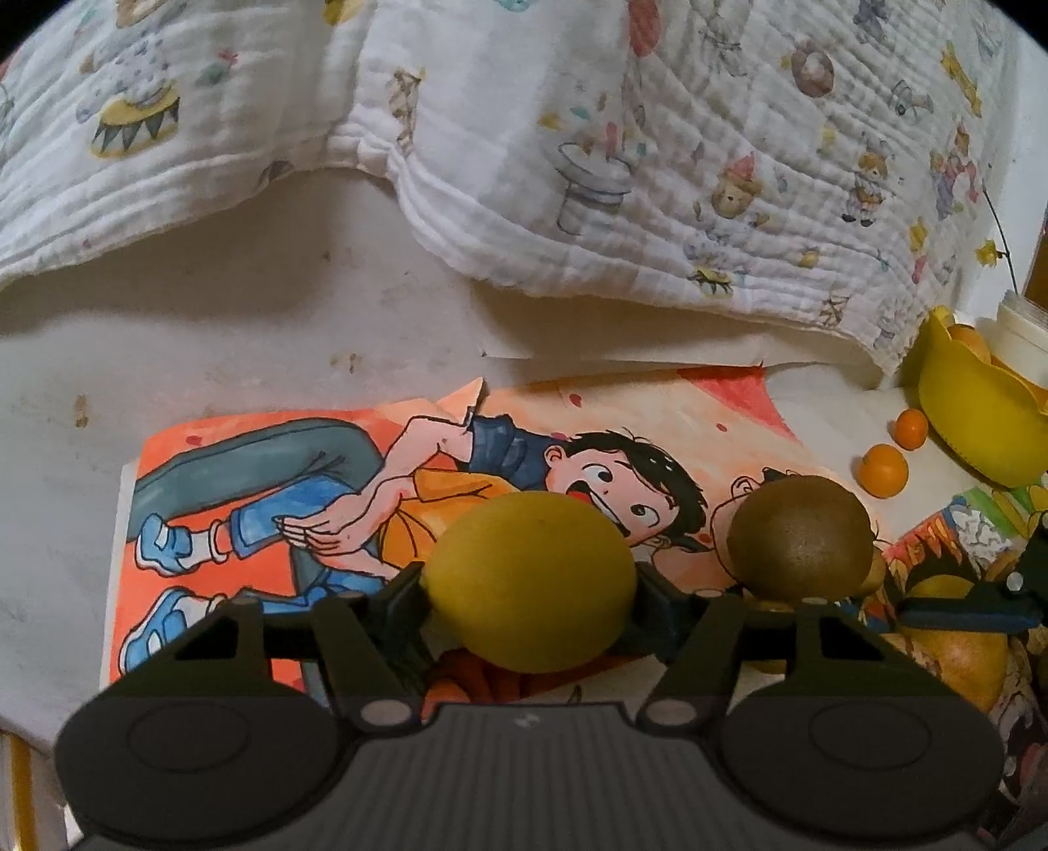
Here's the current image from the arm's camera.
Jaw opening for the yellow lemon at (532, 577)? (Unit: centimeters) Approximately 5.6 centimetres
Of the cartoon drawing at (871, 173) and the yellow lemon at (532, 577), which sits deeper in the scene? The cartoon drawing
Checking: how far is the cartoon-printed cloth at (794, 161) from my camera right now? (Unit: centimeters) Approximately 19.0 centimetres
